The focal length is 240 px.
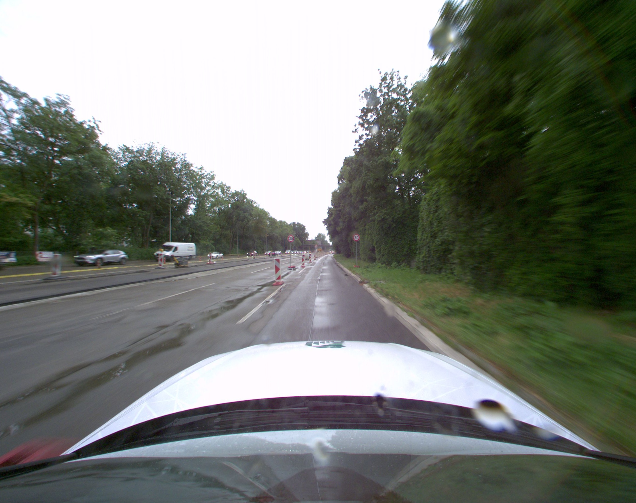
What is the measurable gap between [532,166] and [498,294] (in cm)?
338

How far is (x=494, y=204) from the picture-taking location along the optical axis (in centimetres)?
676

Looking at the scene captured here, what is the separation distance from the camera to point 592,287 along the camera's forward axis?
5168 millimetres

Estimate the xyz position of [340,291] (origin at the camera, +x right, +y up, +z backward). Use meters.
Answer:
(0.92, -1.55, -9.43)

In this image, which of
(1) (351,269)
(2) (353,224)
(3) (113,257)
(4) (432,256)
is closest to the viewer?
(4) (432,256)

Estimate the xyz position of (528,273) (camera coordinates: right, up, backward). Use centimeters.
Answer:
(508, -51, -567)

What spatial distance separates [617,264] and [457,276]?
5104 mm

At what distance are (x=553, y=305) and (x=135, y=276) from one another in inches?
705

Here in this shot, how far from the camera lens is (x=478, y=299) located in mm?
5814

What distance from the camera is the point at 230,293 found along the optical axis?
897cm

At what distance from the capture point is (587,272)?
198 inches

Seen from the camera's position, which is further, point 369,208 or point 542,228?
point 369,208

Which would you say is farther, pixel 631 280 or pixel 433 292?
pixel 433 292

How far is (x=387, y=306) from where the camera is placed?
20.6 ft

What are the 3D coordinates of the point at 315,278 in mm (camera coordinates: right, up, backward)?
(-95, -1527, -13908)

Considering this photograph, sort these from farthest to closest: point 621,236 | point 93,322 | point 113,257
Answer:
point 113,257 → point 93,322 → point 621,236

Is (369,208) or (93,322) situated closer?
(93,322)

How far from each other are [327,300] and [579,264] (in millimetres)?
5949

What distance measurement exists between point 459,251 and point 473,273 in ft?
3.15

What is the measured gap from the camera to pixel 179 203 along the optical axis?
42.5 metres

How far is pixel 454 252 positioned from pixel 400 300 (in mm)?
2378

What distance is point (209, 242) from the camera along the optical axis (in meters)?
54.3

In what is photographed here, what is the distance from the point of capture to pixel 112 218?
29649 millimetres
